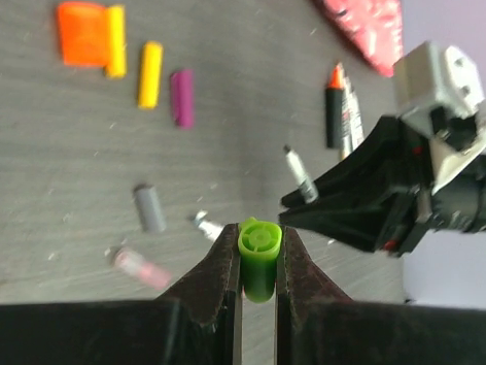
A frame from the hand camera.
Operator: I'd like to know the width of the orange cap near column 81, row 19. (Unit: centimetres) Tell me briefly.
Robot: The orange cap near column 81, row 19 is approximately 2.5 centimetres in width.
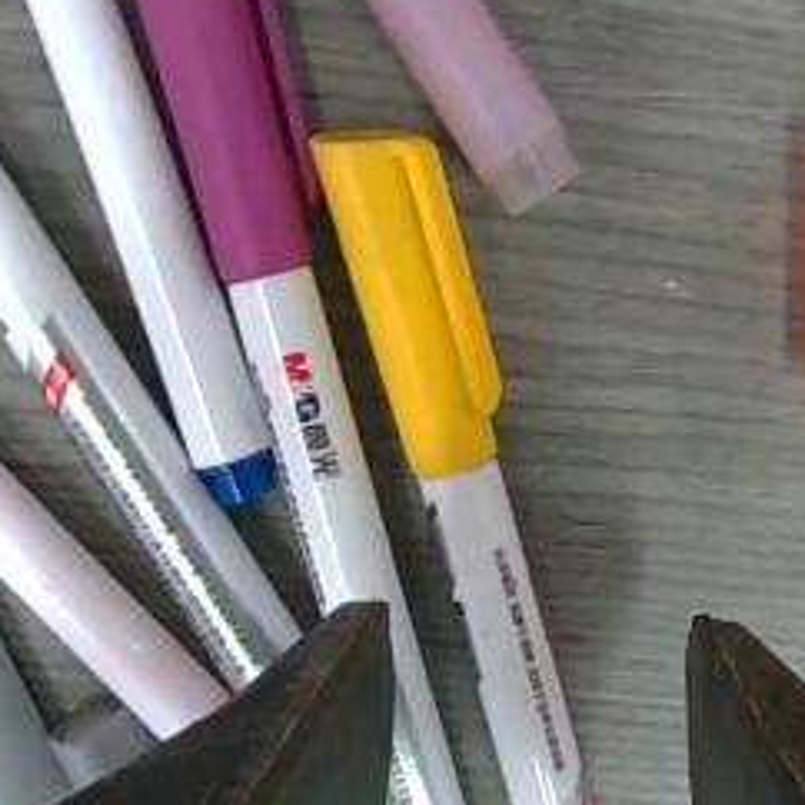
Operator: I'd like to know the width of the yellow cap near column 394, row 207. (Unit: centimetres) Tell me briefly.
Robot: The yellow cap near column 394, row 207 is approximately 1.3 centimetres in width.
